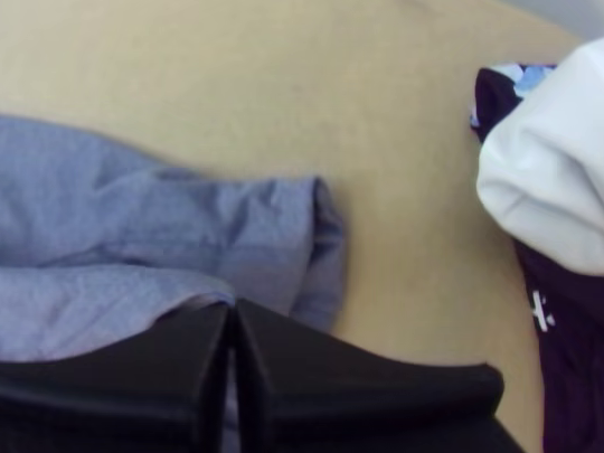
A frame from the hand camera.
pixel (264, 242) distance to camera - 20.8 cm.
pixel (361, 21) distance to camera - 25.8 cm.
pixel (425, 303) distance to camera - 22.5 cm.
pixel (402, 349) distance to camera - 22.0 cm.
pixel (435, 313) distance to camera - 22.4 cm.
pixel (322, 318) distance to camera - 21.2 cm.
